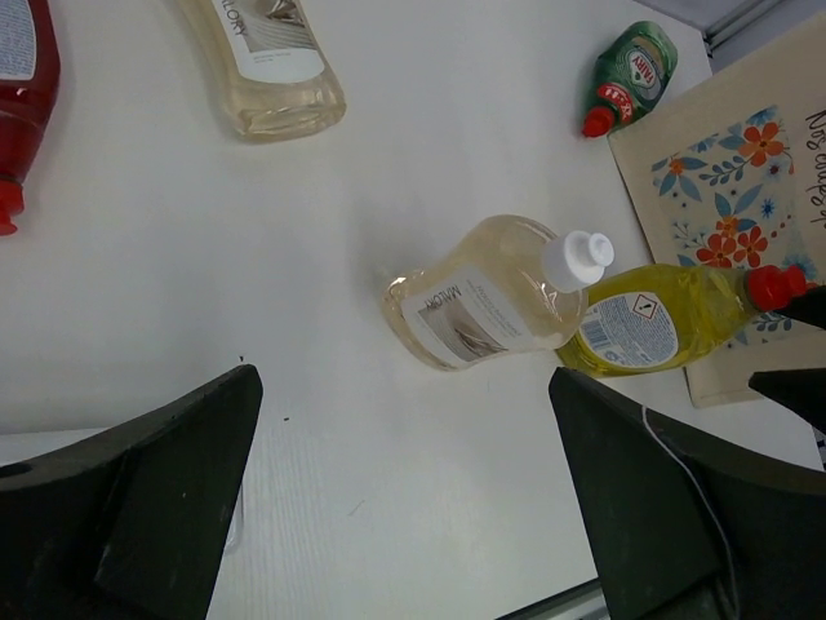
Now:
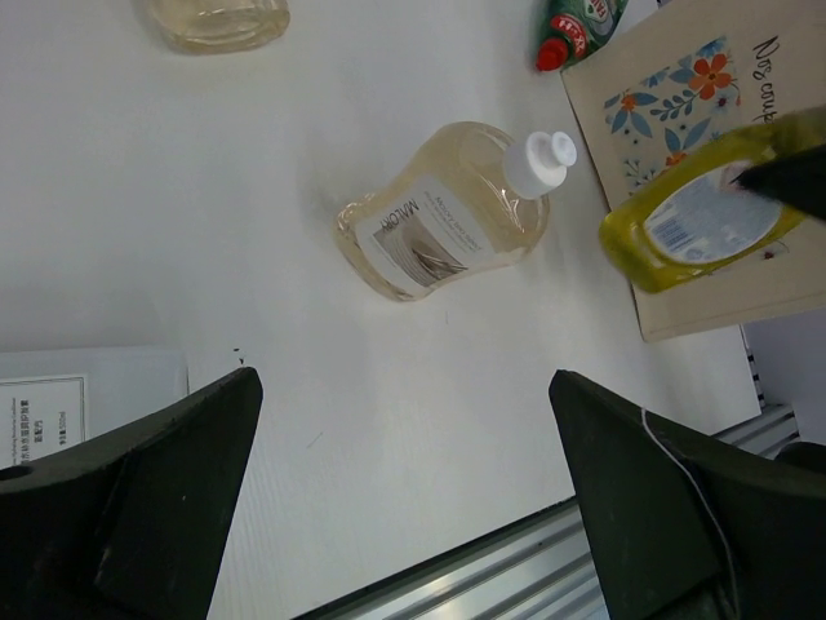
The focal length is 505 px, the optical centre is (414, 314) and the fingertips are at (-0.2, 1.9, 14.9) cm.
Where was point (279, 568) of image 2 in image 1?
out of view
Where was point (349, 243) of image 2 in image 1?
[394, 314]
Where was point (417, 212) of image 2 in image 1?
[459, 297]
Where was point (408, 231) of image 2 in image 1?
[451, 313]
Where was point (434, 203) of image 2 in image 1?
[475, 291]
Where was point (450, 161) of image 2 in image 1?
[492, 253]
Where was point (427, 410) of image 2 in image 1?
[468, 479]
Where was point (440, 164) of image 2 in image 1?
[482, 255]
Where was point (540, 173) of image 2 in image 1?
[577, 272]
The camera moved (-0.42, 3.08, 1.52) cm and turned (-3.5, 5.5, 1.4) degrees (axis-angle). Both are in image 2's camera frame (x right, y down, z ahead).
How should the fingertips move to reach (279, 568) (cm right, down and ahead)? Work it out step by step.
Same point in image 1: out of view, so can't triangulate
Estimated depth ≈ 31.5 cm
Right of the camera ≈ -8.6 cm
Down from the camera ≈ 16.0 cm
Offset = (right, down, depth) − fingertips = (-8.6, 16.0, 31.5) − (-0.2, 1.9, 14.9) = (-8.4, 14.1, 16.6) cm
Is that point where the fingertips would close? no
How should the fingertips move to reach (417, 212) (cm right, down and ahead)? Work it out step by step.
Same point in image 1: (459, 297)
Lens distortion: small
Without the rotation = (459, 297) rotated by (3.5, -5.5, -1.4) degrees = (410, 266)
Shift in y = 266 − 212 = 54 px
Pixels from centre = 266 − 314 = -48 px
Depth = (focal length × move down − pixels from centre × move ahead) ÷ shift = (505 × 3.08 − (-48) × 1.52) ÷ 54 = (1555.4 − (-72.96)) ÷ 54 = 1628.36 ÷ 54 = 30.2 cm
Right of the camera = (x − centre x) × depth ÷ focal length = (417 − 414) × 30.2 ÷ 505 = 0.2 cm
Down from the camera = (y − centre y) × depth ÷ focal length = (212 − 314) × 30.2 ÷ 505 = -6.1 cm
Offset = (right, down, depth) − fingertips = (0.2, -6.1, 30.2) − (-0.2, 1.9, 14.9) = (0.4, -8.0, 15.3) cm
Is that point where the fingertips would close? no
